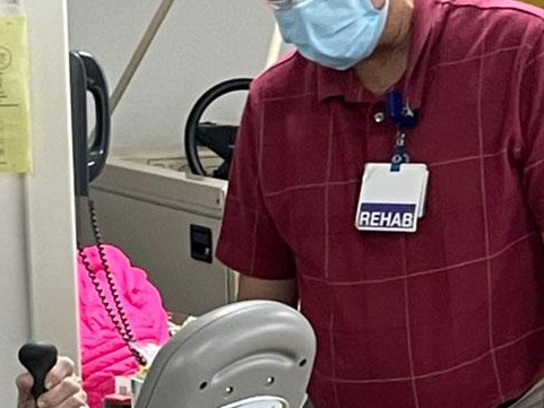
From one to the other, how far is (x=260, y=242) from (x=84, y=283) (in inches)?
23.5

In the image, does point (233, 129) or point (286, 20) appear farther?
point (233, 129)

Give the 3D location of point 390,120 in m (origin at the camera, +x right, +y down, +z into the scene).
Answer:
(0.15, -0.11, 1.86)

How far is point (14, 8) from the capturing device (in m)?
2.13

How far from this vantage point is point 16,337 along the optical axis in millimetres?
2215

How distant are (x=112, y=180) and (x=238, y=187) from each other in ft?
5.32

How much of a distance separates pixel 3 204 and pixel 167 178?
1116 mm

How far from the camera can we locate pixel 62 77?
2.18 metres

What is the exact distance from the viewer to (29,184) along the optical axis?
7.14ft

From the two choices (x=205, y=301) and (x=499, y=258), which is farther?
(x=205, y=301)

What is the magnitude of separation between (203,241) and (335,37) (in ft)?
4.56

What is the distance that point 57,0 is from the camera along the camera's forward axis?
216 centimetres

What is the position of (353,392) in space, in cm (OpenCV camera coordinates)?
(11, 25, 190)

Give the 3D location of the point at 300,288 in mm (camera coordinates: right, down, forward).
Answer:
(39, 119, 1997)

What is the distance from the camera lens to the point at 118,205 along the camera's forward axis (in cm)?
357

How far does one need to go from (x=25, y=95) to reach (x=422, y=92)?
656 mm

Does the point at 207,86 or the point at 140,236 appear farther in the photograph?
the point at 207,86

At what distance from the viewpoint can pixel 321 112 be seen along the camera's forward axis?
75.7 inches

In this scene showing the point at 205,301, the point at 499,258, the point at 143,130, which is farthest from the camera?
the point at 143,130

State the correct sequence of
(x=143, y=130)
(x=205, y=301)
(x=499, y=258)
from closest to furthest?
1. (x=499, y=258)
2. (x=205, y=301)
3. (x=143, y=130)

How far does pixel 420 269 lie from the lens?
183 cm

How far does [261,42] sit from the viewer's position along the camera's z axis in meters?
4.48

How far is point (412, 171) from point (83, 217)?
1581 millimetres
